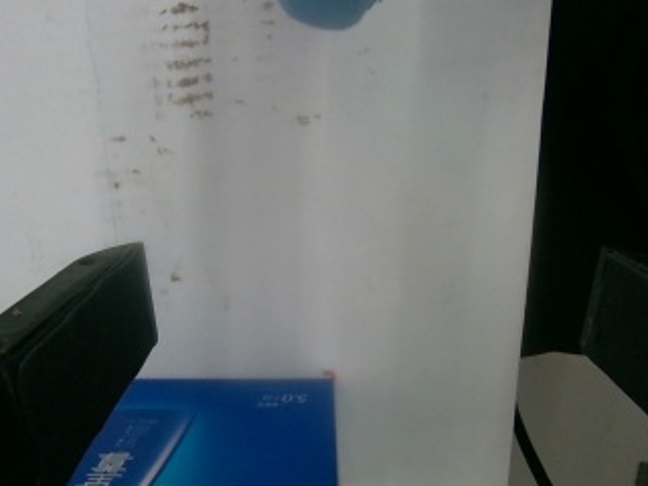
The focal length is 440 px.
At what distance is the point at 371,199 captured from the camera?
0.309 meters

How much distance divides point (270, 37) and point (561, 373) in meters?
1.084

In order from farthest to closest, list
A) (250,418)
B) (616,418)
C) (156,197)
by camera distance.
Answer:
(616,418) → (156,197) → (250,418)

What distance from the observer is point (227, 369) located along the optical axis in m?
0.334

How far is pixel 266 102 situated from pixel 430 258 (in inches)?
6.22

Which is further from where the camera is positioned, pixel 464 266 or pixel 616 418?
pixel 616 418

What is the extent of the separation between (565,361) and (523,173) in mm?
926

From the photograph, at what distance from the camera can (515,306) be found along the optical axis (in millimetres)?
326

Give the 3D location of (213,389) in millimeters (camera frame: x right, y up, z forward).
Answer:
(-80, -107, 320)

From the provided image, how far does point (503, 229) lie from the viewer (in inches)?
12.37

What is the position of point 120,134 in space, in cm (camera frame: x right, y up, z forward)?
(-13.8, 7.4, 29.8)

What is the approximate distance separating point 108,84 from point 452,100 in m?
0.230

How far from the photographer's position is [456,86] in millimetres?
294

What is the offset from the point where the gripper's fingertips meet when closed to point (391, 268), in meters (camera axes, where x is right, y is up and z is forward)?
(0.040, -0.011, 0.206)

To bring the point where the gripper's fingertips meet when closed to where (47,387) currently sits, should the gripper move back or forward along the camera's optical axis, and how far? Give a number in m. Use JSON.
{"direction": "back", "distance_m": 0.050}

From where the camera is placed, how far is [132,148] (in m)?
0.300

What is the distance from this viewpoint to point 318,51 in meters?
0.289

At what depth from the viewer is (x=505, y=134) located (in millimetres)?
301

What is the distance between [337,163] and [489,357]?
187 millimetres

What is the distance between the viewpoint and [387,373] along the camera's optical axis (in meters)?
0.336

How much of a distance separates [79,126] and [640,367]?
0.328 meters

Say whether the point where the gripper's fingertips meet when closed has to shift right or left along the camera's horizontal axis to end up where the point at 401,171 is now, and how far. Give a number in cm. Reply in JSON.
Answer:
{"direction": "right", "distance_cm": 4.4}

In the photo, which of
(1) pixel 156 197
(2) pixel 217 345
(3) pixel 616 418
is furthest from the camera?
(3) pixel 616 418

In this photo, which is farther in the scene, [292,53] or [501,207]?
[501,207]

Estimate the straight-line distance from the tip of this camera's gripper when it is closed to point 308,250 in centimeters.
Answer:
20.3

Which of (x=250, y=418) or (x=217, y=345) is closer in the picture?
(x=250, y=418)

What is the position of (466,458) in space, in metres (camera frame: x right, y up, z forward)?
(0.116, -0.174, 0.353)
